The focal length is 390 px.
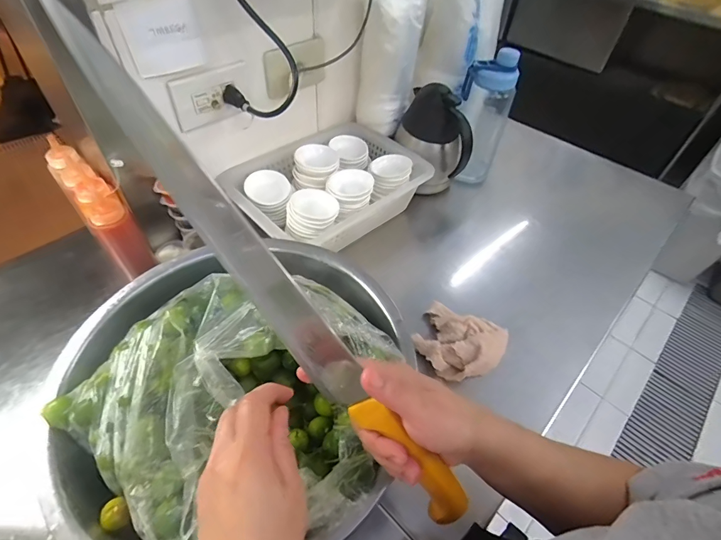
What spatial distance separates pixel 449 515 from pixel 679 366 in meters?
1.695

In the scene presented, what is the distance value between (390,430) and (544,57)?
8.300 ft

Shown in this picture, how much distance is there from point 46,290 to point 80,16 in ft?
1.369

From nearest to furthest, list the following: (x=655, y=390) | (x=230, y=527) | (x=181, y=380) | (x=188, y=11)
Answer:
(x=230, y=527)
(x=181, y=380)
(x=188, y=11)
(x=655, y=390)

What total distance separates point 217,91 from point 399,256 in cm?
42.2

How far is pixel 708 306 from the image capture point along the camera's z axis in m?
1.664

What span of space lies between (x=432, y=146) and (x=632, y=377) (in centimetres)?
137.5

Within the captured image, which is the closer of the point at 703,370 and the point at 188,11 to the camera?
the point at 188,11

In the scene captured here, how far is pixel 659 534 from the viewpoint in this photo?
0.204m

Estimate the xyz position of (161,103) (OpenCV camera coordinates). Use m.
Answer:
(-0.263, -0.221, 0.513)

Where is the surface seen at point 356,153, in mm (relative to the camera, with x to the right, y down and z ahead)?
(-7, -213, 707)

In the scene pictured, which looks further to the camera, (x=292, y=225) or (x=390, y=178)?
(x=390, y=178)

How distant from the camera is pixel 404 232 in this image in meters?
0.771

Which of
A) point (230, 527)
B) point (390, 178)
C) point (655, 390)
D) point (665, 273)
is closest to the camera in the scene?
point (230, 527)

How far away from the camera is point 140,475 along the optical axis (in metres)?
0.305

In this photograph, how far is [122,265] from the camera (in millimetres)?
548

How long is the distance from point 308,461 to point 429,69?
0.712 m

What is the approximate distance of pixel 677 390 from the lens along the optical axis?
1456 mm

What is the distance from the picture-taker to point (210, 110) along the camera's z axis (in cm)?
56.2

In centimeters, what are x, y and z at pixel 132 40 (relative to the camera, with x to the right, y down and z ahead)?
(-26.7, -26.8, 45.2)

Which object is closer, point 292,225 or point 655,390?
point 292,225

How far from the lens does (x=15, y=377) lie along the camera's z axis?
494mm

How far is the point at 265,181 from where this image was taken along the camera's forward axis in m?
0.650
